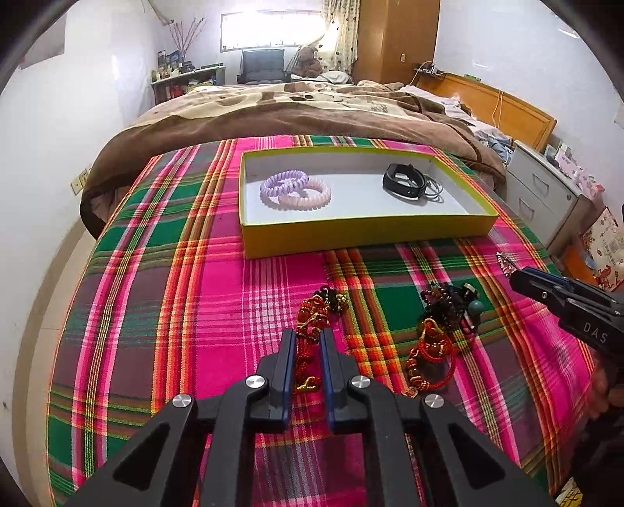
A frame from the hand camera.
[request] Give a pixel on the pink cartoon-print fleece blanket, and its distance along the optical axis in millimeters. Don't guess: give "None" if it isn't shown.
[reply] None
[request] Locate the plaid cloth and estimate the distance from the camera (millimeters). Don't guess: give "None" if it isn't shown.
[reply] <195, 312>, 152 millimetres
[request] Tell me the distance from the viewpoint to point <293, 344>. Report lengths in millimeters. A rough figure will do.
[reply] ~103 millimetres
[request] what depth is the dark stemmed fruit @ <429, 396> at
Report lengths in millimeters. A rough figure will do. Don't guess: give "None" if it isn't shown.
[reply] None
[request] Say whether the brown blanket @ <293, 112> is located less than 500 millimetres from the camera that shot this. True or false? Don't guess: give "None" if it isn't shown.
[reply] False
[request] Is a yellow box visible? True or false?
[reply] True
